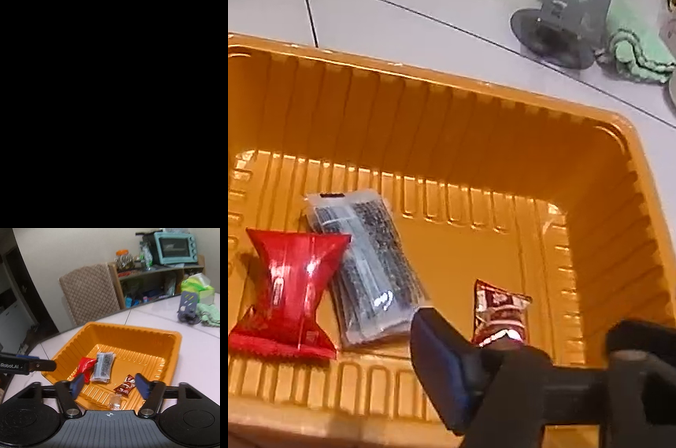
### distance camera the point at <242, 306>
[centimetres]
28.3 cm.

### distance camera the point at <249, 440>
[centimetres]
24.8 cm.

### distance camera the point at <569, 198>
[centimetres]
39.2 cm.

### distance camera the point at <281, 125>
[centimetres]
33.4 cm.

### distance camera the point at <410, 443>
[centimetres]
20.8 cm.

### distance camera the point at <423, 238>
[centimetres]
34.8 cm.

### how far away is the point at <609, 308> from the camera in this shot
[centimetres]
33.6 cm.

